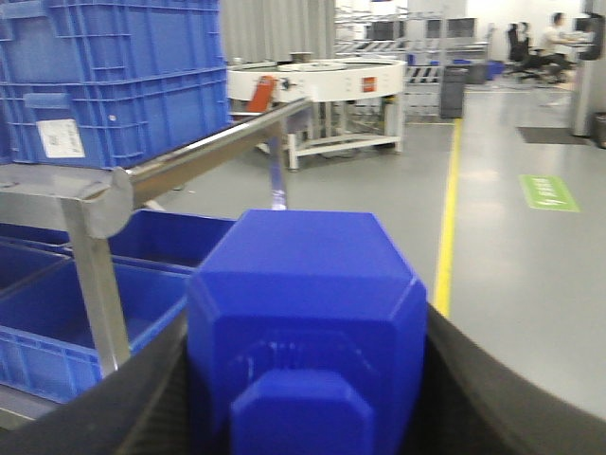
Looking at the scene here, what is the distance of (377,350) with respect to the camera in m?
0.08

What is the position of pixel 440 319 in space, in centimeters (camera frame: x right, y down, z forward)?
(3.1, 2.4, 10.6)

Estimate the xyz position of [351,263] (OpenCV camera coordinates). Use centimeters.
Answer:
(1.0, 1.0, 9.5)

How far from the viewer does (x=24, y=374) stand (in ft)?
3.44

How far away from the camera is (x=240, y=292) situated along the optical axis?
0.09 metres

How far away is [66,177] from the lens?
2.726 ft

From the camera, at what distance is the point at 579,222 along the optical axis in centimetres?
279.0

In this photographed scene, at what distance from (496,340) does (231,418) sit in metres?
1.92

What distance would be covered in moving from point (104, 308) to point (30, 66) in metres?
0.48

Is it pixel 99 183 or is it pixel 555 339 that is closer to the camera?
pixel 99 183

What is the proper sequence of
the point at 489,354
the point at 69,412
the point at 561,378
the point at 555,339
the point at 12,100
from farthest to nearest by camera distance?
the point at 555,339 → the point at 561,378 → the point at 12,100 → the point at 489,354 → the point at 69,412

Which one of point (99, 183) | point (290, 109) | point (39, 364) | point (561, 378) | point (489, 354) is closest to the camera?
point (489, 354)

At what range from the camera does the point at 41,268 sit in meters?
1.34

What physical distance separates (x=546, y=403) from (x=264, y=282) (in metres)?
0.05

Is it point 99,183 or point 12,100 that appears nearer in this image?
point 99,183

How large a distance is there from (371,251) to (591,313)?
7.250 ft

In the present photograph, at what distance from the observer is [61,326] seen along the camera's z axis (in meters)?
1.25

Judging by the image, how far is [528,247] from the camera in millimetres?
2509

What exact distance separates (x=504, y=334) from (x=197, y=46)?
1.53 metres

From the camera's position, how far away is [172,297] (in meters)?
1.21

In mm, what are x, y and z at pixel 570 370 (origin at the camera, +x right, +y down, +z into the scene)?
(920, 544, 1628)

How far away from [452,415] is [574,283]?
2416 millimetres
